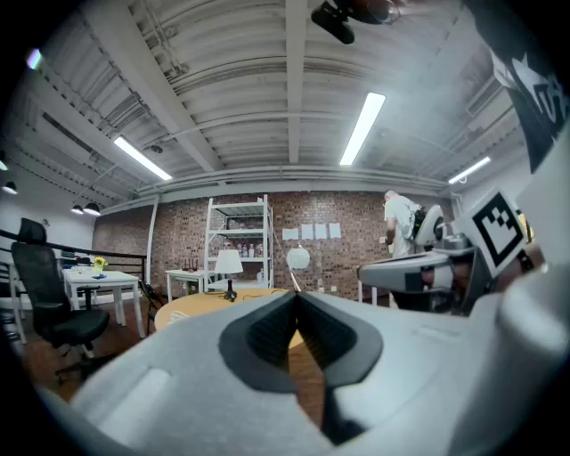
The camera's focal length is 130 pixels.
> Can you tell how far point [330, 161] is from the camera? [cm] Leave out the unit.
242.5
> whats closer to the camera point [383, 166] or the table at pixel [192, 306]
table at pixel [192, 306]
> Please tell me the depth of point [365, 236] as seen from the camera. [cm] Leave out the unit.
232.6
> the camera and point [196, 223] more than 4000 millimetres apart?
No
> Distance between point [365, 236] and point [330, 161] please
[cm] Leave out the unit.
160.3
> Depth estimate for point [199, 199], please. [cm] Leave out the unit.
246.9
